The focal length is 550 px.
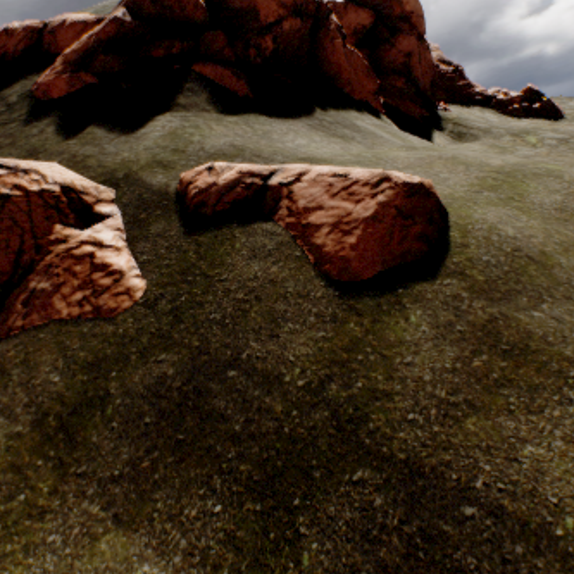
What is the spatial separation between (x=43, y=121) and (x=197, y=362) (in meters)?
10.1

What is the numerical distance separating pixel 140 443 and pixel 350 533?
9.22ft

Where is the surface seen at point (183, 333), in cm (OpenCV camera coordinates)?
(-152, 62, 827)

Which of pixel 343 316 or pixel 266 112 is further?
pixel 266 112

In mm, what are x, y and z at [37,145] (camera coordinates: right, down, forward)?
(-6308, -3609, 13430)

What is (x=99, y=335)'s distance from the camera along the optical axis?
8.62 metres

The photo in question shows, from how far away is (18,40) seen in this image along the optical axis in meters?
18.6

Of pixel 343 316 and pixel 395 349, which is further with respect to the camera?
pixel 343 316

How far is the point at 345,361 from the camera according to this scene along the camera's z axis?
737cm

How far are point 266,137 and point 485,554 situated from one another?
1011 cm

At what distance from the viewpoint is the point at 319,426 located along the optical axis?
6805 mm

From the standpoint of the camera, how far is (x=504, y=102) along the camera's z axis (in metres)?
27.3

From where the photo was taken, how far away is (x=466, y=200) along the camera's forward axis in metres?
10.4

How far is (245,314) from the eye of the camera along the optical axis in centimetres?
825

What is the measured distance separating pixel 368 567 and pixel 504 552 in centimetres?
128

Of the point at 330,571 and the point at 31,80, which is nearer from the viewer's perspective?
the point at 330,571

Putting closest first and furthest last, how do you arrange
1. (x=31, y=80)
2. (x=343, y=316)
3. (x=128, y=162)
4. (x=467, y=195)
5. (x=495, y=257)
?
1. (x=343, y=316)
2. (x=495, y=257)
3. (x=467, y=195)
4. (x=128, y=162)
5. (x=31, y=80)

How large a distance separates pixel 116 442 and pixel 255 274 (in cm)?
309

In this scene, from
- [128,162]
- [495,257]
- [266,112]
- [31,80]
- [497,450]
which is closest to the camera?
[497,450]

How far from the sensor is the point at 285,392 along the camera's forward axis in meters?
7.22

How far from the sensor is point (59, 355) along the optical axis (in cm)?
848

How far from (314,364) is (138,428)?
239 cm

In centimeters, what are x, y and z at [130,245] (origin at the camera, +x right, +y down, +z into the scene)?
(-286, -81, 999)
